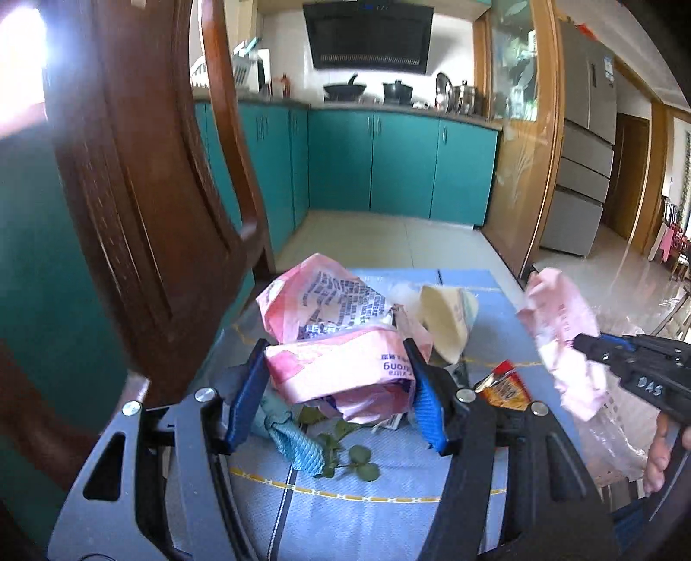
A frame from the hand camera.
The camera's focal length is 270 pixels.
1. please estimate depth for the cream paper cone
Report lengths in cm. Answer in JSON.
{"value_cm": 25.5}
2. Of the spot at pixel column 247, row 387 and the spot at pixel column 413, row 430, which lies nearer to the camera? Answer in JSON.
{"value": "spot at pixel column 247, row 387"}
